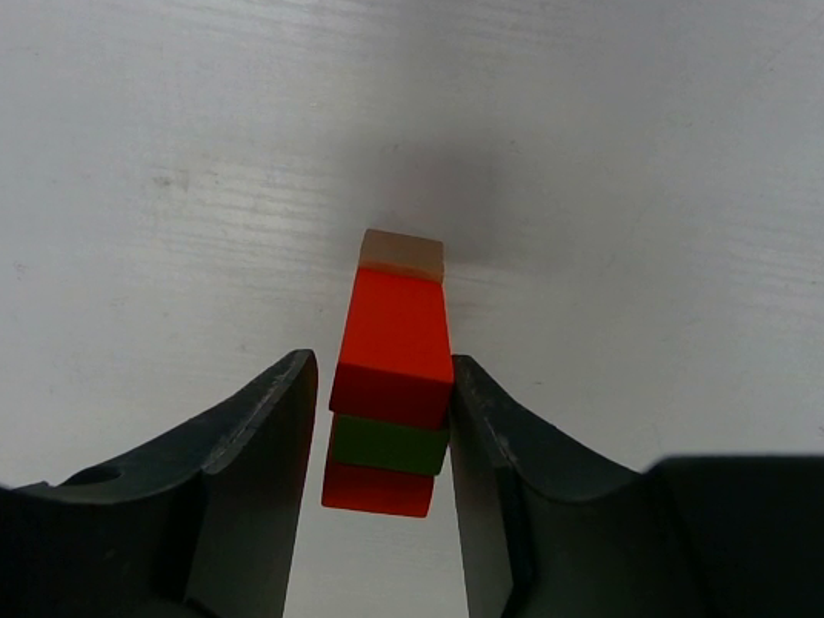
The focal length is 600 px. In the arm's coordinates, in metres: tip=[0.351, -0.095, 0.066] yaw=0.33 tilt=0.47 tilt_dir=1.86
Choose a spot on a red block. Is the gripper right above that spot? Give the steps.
Red block: pixel (394, 378)
Where the gripper would land: (380, 365)
Gap right in the picture ~ 0.004 m
Gap up in the picture ~ 0.010 m (as if seen from straight overhead; perspective puts the point's pixel below the landing spot)
Picture right, in the arm's axes = (cos(yaw), sin(yaw)) = (cos(0.33), sin(0.33)) = (0.946, 0.324)
Picture up, in the arm's axes = (-sin(yaw), cos(yaw)) = (-0.324, 0.946)
Move = gap right * picture right + gap up * picture up = 0.004 * (0.946, 0.324) + 0.010 * (-0.324, 0.946) = (0.001, 0.011) m
Target = tip + move = (0.351, -0.095) + (0.001, 0.011) = (0.352, -0.084) m
Length of the move = sqrt(0.001**2 + 0.011**2) = 0.011 m
Lined up (within 0.02 m)? 0.011 < 0.02, so yes
